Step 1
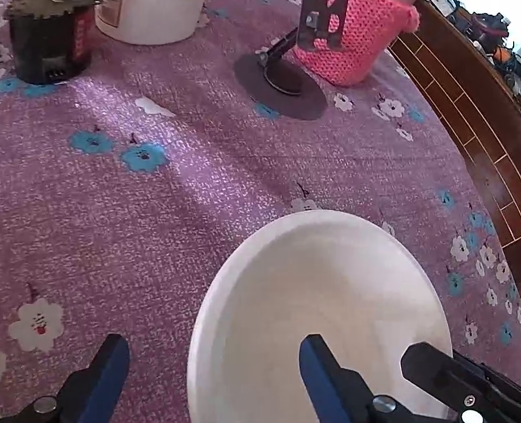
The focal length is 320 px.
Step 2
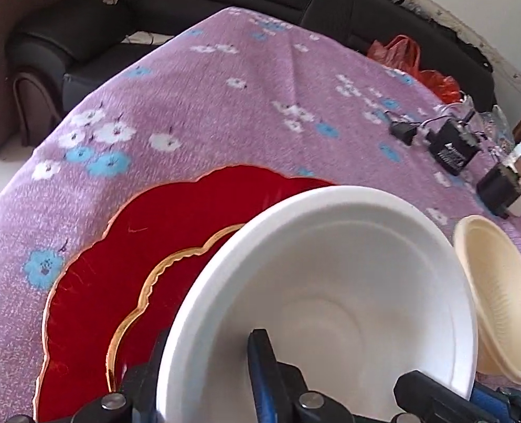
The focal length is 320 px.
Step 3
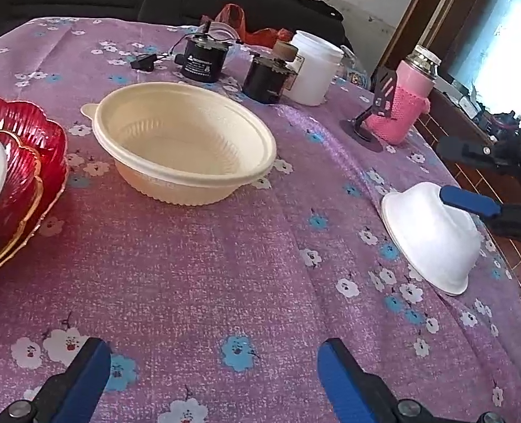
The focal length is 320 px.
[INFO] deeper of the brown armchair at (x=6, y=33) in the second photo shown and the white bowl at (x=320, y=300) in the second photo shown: the brown armchair
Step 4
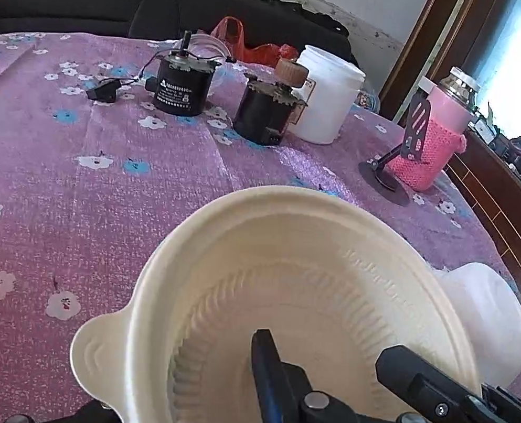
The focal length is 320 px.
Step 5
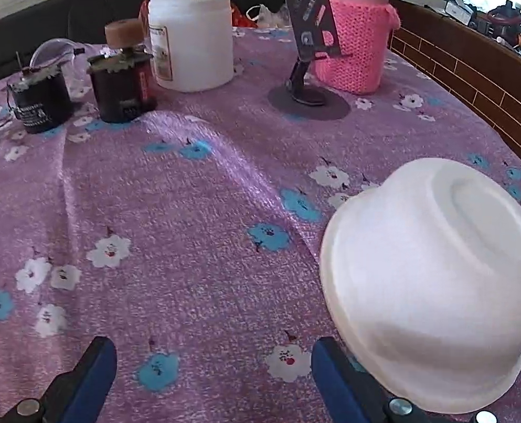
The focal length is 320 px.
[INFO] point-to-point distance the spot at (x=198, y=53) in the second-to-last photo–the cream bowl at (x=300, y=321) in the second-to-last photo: 29.9 cm
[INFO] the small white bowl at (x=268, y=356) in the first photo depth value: 13.5 cm
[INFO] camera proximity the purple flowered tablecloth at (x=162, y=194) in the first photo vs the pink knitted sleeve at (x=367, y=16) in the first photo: the purple flowered tablecloth
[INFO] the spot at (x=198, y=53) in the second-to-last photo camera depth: 32.1 cm
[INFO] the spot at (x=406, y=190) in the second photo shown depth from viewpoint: 29.7 cm
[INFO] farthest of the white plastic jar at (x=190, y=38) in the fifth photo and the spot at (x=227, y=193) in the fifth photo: the white plastic jar at (x=190, y=38) in the fifth photo
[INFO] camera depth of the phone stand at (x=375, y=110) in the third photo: 46.3 cm
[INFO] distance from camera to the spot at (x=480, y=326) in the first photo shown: 22.3 cm
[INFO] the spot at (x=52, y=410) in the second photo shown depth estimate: 6.9 cm
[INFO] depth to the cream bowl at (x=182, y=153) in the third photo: 28.6 cm
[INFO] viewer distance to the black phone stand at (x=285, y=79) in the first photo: 25.5 cm
